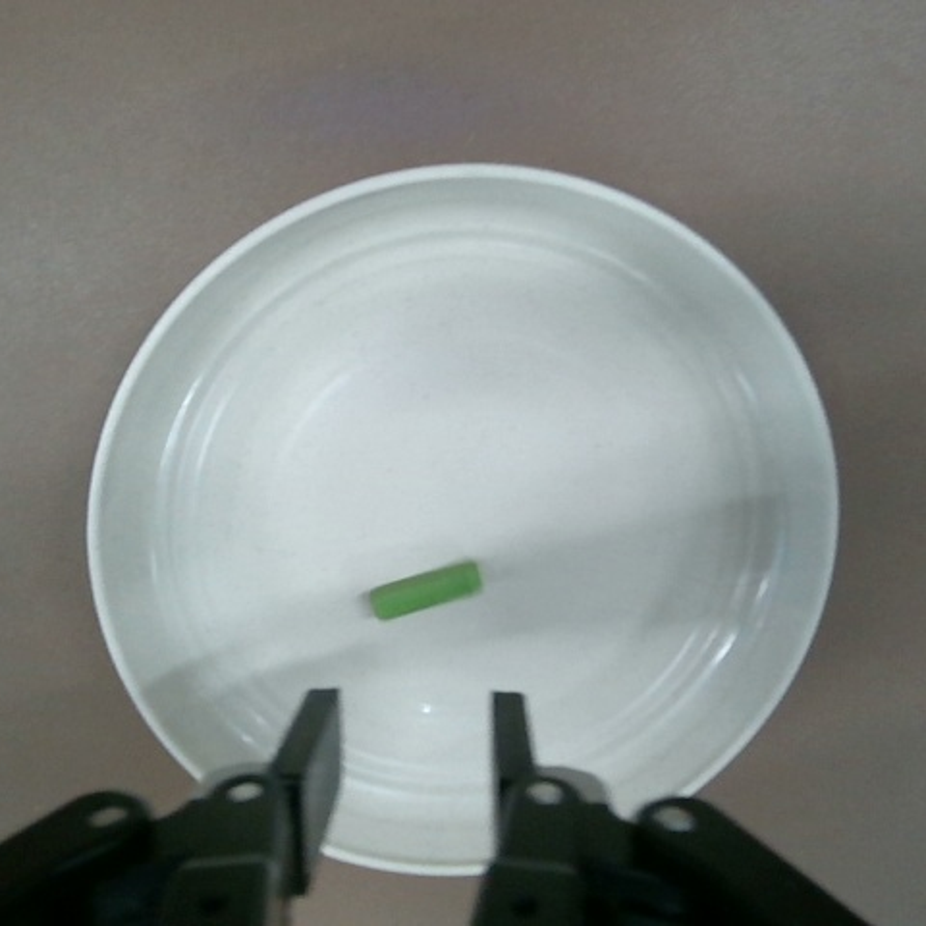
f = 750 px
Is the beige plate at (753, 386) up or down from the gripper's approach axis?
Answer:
Up.
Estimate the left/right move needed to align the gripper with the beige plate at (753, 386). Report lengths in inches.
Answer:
Right by 3.4 inches.
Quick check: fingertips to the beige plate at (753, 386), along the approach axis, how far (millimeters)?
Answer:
43 millimeters.
